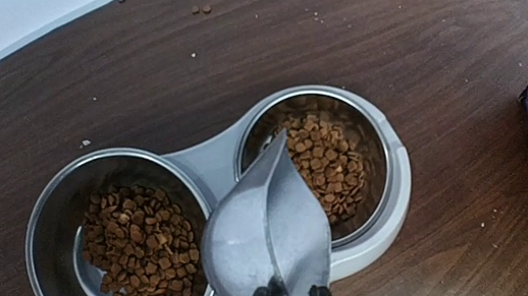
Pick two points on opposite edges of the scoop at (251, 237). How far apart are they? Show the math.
Physical span ≈ 4.6 cm
Edges: (203, 260), (319, 205)
Span in pixels = √((319 − 203)² + (260 − 205)²) = 128 px
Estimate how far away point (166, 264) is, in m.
0.215
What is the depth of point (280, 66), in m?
0.339
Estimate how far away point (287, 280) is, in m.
0.094
